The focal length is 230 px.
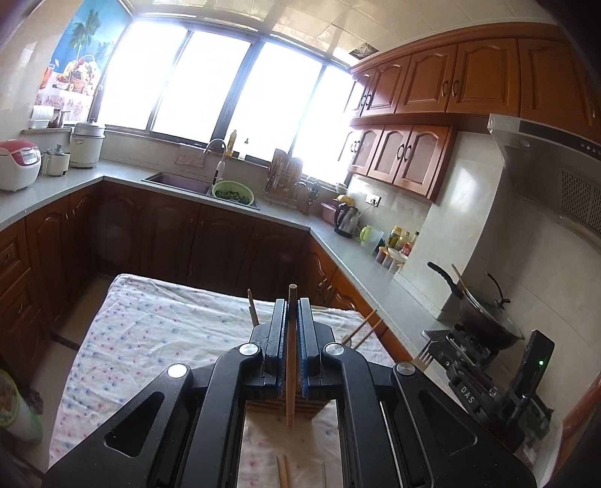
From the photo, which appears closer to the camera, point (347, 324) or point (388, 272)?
point (347, 324)

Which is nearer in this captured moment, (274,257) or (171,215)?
(171,215)

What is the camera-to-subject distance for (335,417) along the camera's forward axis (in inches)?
14.39

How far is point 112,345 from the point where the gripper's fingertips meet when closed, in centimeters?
42.3

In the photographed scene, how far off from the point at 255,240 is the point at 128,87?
6.250 ft

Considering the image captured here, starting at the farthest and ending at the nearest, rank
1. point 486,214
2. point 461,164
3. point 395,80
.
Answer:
1. point 395,80
2. point 461,164
3. point 486,214

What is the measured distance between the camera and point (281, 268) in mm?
1587

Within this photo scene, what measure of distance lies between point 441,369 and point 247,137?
6.440 ft

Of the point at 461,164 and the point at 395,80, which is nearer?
the point at 461,164

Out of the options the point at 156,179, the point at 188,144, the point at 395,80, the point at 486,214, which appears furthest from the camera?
the point at 188,144

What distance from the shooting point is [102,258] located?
1.24 m

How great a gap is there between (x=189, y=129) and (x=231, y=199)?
0.88 meters

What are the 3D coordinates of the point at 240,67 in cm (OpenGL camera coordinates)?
(-42.9, 159.3, -157.7)

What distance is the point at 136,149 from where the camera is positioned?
1.50 metres

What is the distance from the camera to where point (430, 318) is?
82.5 centimetres

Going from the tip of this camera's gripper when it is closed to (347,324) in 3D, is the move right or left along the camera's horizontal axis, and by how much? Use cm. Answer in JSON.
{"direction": "right", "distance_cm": 18.5}

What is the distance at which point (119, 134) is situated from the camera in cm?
141.2

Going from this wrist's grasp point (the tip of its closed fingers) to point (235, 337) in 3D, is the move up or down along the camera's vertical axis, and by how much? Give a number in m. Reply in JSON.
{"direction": "down", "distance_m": 0.176}

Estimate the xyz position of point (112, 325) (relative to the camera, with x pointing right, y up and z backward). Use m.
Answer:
(-0.371, -0.166, -0.363)

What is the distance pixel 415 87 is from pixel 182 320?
60.92 inches

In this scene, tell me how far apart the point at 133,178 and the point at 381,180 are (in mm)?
1581

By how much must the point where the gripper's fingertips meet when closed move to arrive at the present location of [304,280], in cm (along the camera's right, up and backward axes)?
(9.2, -17.6, -129.9)

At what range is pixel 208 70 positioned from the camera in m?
1.53

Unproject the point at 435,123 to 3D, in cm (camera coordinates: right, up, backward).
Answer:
(78.6, 66.0, -93.4)

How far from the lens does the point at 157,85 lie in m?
1.44

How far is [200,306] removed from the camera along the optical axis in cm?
54.7

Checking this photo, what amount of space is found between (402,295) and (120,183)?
167.1 cm
